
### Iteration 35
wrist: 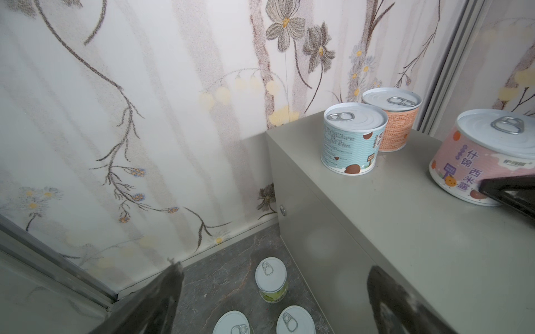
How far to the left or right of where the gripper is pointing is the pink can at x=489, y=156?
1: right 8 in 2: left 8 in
1
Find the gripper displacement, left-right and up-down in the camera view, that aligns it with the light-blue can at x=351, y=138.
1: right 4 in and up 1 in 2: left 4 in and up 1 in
1

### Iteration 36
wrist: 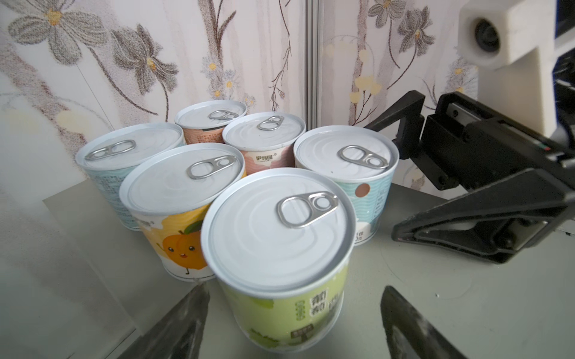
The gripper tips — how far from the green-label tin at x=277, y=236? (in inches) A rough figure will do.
1 in
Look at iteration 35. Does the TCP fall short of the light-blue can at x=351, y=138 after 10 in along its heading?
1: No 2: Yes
1
